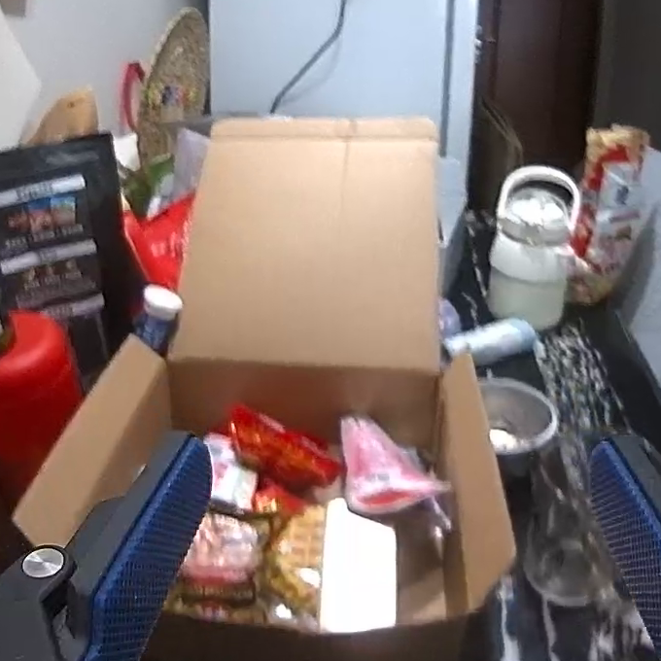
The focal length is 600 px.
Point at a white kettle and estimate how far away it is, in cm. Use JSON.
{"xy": [529, 259], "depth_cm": 67.8}
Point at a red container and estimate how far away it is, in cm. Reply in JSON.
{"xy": [26, 395], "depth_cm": 34.6}
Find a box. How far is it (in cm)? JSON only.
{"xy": [313, 267], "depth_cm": 51.4}
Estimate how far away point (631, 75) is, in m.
3.269
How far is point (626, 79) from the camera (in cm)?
332.0
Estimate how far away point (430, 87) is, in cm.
108.1
